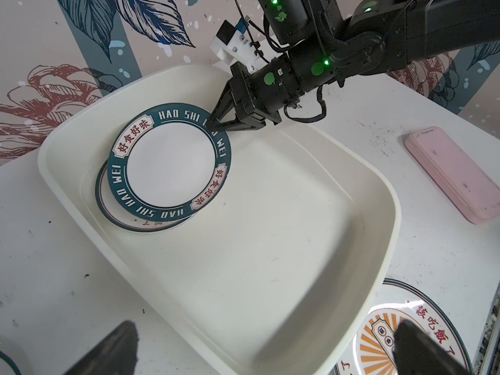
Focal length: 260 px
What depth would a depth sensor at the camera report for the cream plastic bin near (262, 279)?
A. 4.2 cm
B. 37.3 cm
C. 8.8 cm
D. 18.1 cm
B

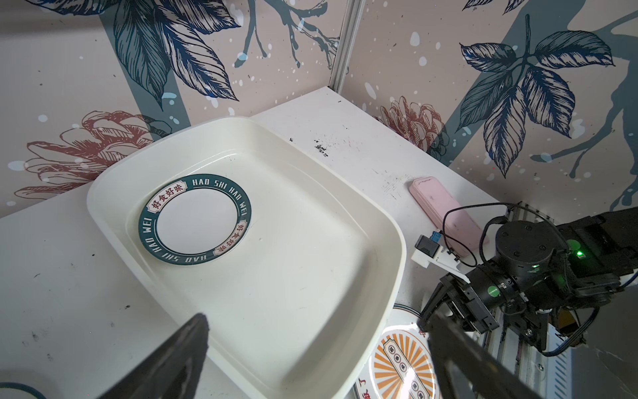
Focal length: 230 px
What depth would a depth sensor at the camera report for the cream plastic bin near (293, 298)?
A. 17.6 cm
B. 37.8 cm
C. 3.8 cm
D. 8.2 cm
B

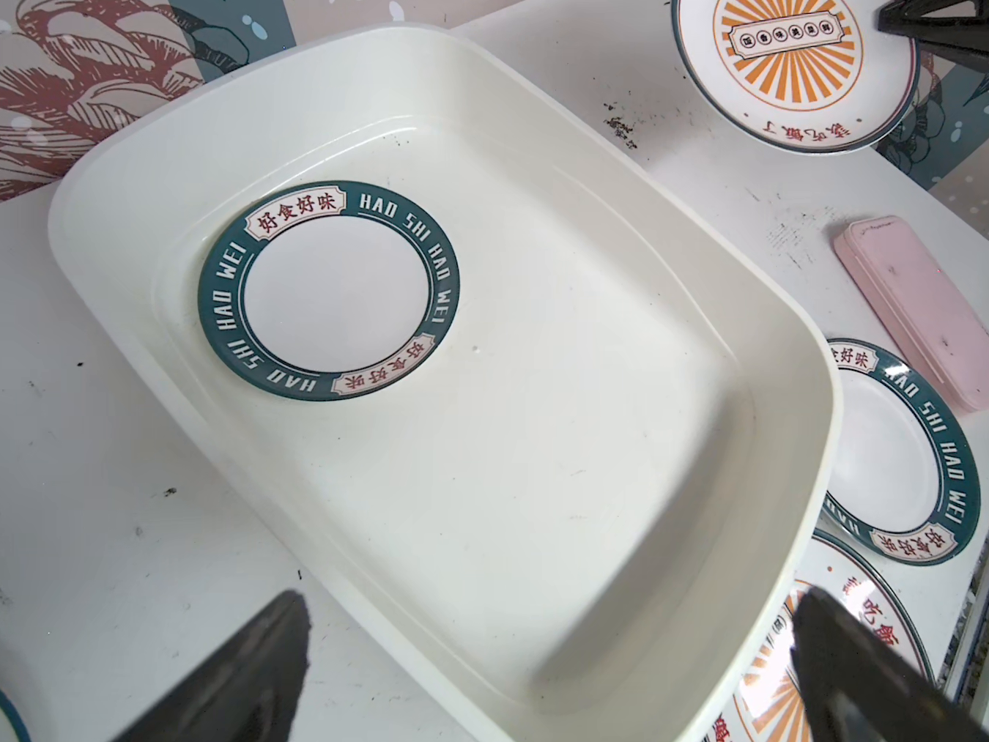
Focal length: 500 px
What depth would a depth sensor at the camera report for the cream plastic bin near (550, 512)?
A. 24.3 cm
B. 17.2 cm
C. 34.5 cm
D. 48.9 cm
C

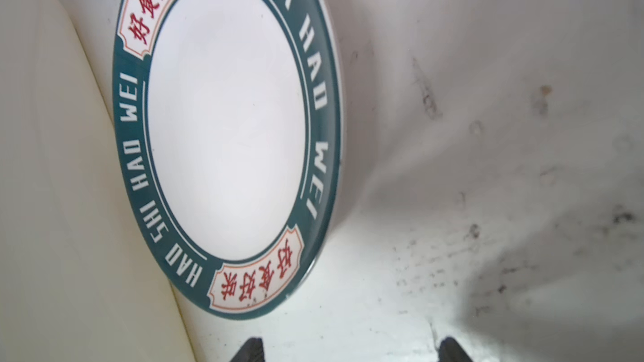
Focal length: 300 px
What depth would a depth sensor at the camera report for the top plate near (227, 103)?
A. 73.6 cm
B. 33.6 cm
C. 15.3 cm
C

